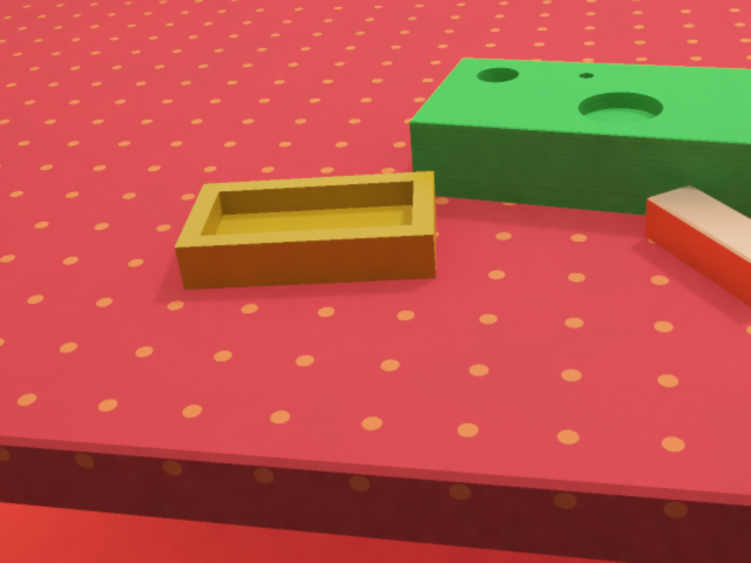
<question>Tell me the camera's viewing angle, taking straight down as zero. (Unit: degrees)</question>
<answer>58</answer>
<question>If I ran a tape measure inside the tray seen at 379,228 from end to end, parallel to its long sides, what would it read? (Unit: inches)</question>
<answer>3</answer>
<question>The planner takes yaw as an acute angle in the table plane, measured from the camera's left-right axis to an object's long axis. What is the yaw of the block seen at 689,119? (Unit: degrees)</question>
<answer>21</answer>
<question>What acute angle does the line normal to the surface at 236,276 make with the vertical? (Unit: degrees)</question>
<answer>90</answer>
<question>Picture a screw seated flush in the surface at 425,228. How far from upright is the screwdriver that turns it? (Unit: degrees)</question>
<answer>0</answer>
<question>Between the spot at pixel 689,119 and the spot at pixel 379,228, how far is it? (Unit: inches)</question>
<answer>5</answer>
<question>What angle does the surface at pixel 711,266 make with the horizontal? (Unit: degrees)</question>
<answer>90</answer>
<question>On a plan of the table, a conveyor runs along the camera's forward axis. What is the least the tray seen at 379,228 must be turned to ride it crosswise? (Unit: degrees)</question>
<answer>3</answer>
